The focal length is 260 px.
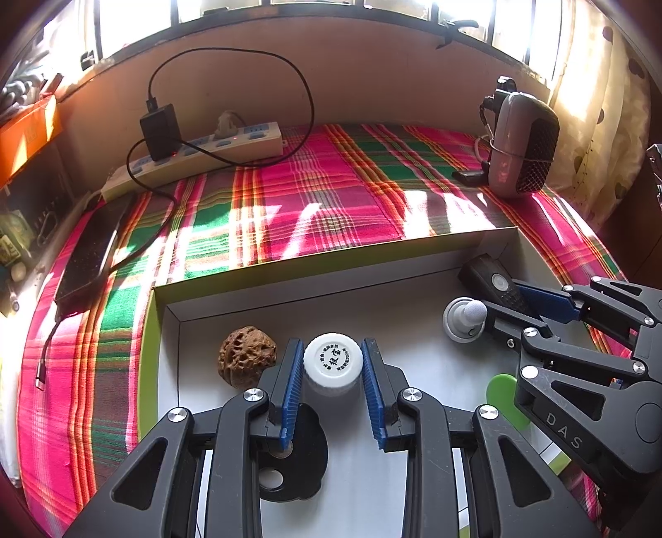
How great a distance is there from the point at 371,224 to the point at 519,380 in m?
0.15

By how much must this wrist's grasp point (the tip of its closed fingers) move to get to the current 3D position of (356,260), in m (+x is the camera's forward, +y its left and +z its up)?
(0.004, -0.014, 0.046)

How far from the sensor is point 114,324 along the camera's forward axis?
0.432ft

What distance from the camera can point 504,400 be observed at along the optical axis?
0.299 ft

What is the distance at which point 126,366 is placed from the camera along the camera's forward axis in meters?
0.12

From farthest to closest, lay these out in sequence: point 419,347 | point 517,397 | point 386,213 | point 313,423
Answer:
point 386,213
point 419,347
point 313,423
point 517,397

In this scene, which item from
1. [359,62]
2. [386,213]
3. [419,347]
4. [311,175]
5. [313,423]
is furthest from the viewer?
[359,62]

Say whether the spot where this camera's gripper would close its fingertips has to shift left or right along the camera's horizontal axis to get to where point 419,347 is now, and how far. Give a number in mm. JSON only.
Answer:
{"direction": "right", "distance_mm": 49}

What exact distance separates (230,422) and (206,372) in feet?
0.21

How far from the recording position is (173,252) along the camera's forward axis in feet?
0.57

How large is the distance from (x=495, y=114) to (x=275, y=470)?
35.2 centimetres

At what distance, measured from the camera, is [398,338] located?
0.13 meters

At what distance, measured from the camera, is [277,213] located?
0.20 meters

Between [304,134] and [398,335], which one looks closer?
[398,335]

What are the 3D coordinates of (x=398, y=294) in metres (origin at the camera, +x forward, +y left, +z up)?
(0.152, -0.041, -0.008)

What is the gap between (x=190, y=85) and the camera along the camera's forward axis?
25.0 centimetres

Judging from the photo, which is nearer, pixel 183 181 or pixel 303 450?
pixel 303 450

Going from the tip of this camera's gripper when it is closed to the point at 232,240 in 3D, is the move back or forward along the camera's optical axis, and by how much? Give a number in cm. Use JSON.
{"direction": "forward", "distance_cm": 5.0}

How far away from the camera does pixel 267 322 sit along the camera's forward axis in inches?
5.47

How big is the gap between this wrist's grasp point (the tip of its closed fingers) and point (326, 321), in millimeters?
16

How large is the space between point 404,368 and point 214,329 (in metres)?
0.11

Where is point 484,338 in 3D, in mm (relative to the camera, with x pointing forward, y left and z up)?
(133, -94, -35)

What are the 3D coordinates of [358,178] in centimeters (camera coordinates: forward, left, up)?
(24.2, -2.8, 10.3)

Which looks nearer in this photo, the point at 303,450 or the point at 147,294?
the point at 303,450

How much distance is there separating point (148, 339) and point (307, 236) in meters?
0.13

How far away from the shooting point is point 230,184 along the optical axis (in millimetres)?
233

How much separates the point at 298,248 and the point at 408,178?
0.15 metres
